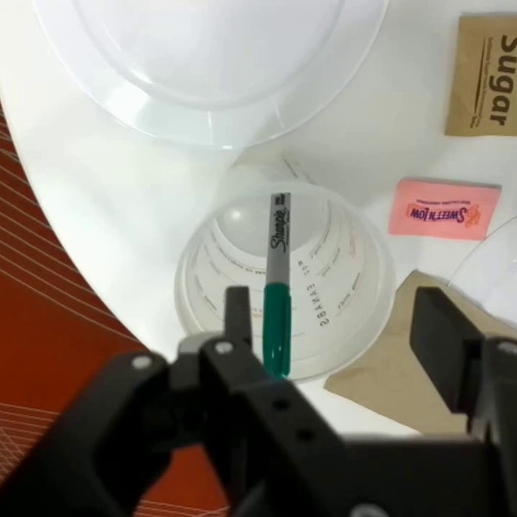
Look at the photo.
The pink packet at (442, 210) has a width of 3.4 centimetres.
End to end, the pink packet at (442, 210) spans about 6.2 centimetres.
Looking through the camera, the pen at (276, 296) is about 24.6 centimetres away.
